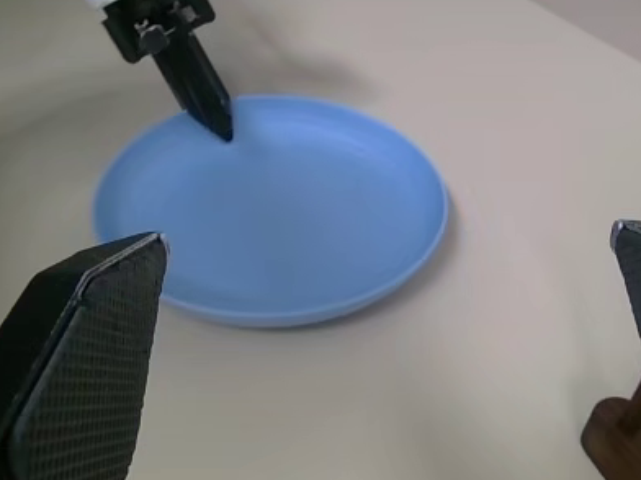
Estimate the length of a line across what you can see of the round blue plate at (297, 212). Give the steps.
True span ≈ 18.6 cm
Endpoints: (95, 212), (447, 212)
Apparent span = 447 − 95 = 352 px
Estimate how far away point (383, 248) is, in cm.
33.3
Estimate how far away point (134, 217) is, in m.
0.35
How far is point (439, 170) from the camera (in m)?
0.41
